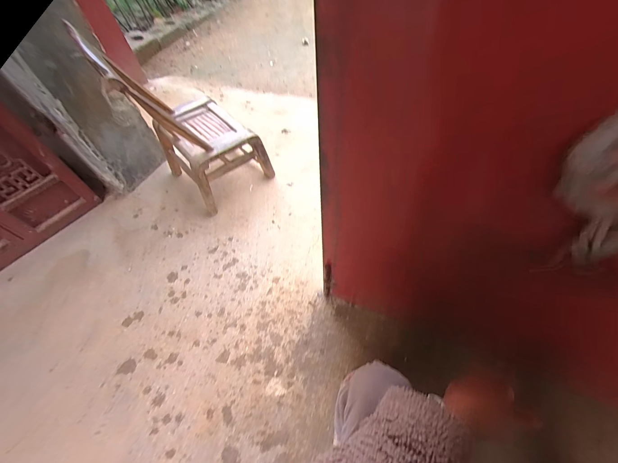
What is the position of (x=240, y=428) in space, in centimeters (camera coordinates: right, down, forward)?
(-18.9, 54.7, 78.1)

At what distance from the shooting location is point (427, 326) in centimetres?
88.7

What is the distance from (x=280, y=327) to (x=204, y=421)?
326 millimetres

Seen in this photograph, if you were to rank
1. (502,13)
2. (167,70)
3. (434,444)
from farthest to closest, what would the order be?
(167,70)
(502,13)
(434,444)

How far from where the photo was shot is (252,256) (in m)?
1.094

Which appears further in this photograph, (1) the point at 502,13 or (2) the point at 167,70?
(2) the point at 167,70

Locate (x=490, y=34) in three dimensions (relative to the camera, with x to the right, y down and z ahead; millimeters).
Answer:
(458, -496, 710)

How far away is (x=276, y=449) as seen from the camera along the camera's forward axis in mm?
753

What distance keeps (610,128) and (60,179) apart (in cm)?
164.1

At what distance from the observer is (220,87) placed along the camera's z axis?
194.7cm

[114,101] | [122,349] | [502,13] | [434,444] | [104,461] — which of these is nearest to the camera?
[434,444]

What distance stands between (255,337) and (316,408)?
10.98 inches

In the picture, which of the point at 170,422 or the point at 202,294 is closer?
the point at 170,422

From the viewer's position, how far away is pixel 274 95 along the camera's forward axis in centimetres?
187.6

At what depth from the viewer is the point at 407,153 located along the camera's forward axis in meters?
0.902

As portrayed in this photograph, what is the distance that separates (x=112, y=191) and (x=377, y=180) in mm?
1215

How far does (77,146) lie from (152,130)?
0.298 m

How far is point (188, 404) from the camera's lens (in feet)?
2.703

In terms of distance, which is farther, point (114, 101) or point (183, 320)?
point (114, 101)

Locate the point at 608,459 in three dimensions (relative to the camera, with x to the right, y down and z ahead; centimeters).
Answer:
(76.5, 58.3, 72.0)

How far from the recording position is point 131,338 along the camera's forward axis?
3.160ft

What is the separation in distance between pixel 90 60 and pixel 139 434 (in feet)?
3.443

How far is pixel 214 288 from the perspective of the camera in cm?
102.4
